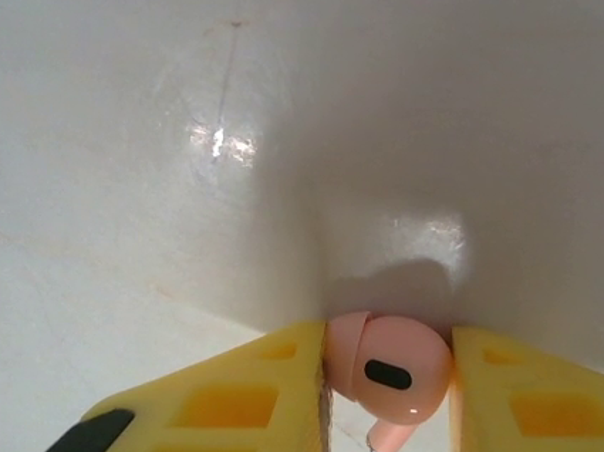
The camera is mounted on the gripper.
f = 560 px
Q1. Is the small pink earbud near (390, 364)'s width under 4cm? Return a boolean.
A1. true

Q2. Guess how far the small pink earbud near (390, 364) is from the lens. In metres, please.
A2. about 0.082m

